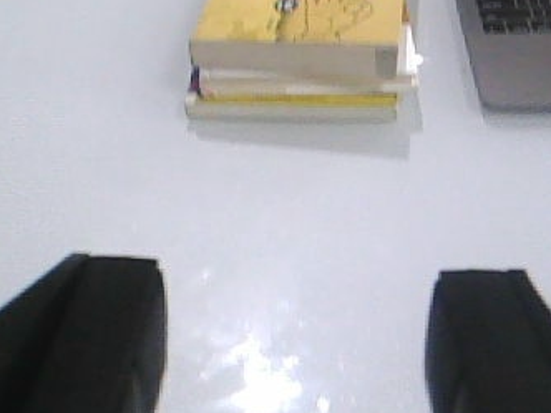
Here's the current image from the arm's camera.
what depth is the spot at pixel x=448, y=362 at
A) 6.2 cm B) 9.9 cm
B
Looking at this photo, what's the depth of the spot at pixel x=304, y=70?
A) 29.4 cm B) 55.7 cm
B
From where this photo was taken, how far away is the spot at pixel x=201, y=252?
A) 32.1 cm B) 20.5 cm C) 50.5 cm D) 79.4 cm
C
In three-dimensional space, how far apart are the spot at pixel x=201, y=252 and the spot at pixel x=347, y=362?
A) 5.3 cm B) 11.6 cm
B
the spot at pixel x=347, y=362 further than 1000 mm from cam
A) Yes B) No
B
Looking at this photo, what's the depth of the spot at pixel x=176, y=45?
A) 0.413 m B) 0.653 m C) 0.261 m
B
